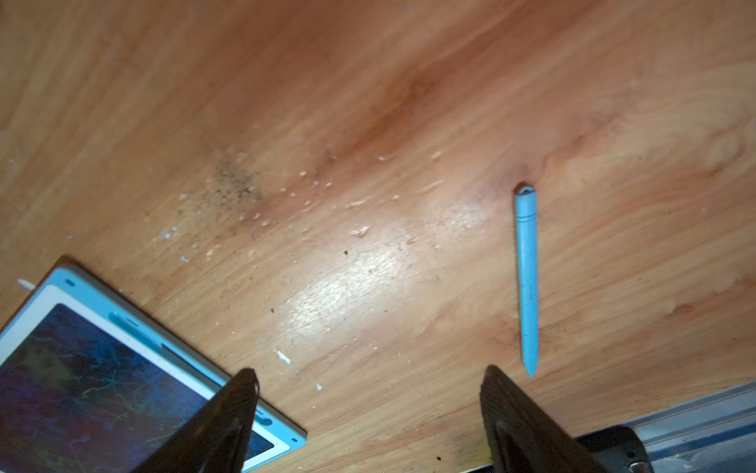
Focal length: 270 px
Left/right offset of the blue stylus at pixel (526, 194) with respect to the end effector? right: 6.8 centimeters
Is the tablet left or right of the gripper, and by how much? left: 18.0 centimeters
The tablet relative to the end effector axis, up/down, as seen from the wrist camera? down: 7.5 centimeters
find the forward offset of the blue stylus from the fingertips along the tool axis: approx. 5.1 centimeters
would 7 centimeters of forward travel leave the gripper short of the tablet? no
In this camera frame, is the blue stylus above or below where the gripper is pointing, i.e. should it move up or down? up
